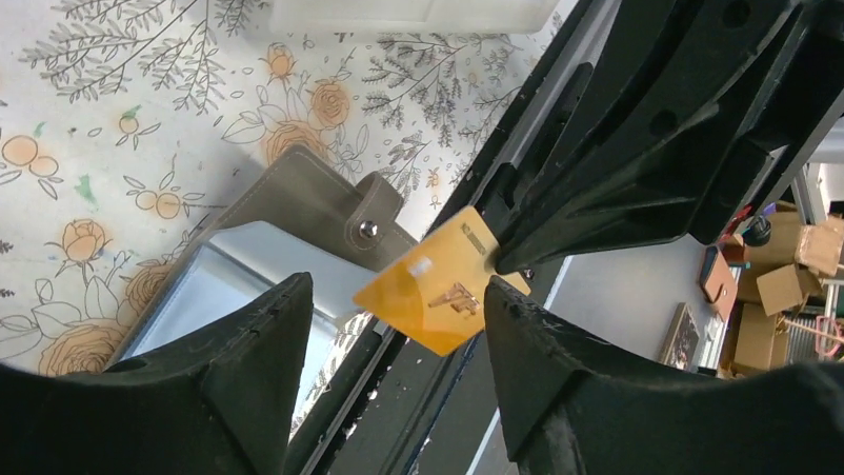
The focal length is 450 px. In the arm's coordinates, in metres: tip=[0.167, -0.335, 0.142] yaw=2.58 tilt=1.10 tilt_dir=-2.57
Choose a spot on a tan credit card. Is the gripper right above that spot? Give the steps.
Tan credit card: pixel (423, 295)
Spot straight below the gripper: (368, 282)
Offset right in the picture ≈ 0.025 m
Offset up in the picture ≈ -0.006 m
Picture right, in the arm's axes = (cos(yaw), sin(yaw)) = (cos(2.58), sin(2.58)) = (-0.846, 0.533)
Picture up, in the arm's axes = (-sin(yaw), cos(yaw)) = (-0.533, -0.846)
Move = offset right × picture right + offset up × picture up = 0.025 × (-0.846, 0.533) + (-0.006) × (-0.533, -0.846) = (-0.018, 0.018) m
Goal = tip + move = (0.167, -0.335) + (-0.018, 0.018) = (0.149, -0.317) m
Distance to move = √((-0.018)² + 0.018²) = 0.025 m
Lined up (within 0.02 m)? 0.025 ≥ 0.02, so no
